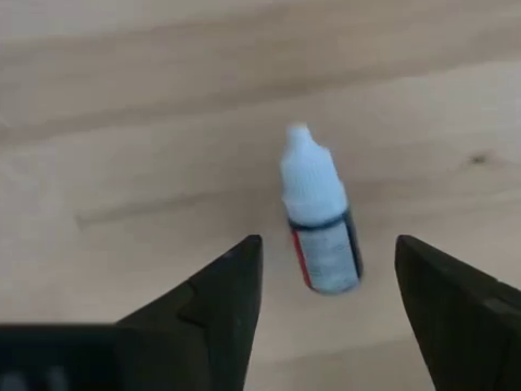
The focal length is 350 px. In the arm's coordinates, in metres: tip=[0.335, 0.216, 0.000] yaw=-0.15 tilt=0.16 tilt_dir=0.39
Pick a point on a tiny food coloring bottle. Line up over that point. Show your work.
Tiny food coloring bottle: at (319, 218)
Spot straight below the gripper: (321, 255)
Gap right in the image ≈ -0.002 m
Gap up in the image ≈ 0.015 m
Image right, in the arm's axes = (cos(yaw), sin(yaw)) = (cos(-0.15), sin(-0.15)) = (0.989, -0.149)
Image up, in the arm's axes = (-sin(yaw), cos(yaw)) = (0.149, 0.989)
Move = gap right × image right + gap up × image up = -0.002 × (0.989, -0.149) + 0.015 × (0.149, 0.989) = (0.000, 0.015) m
Goal = tip + move = (0.335, 0.216) + (0.000, 0.015) = (0.335, 0.231) m
Length of the move = √(0.000² + 0.015²) = 0.015 m
Lined up already (within 0.02 m)? 0.015 < 0.02, so yes
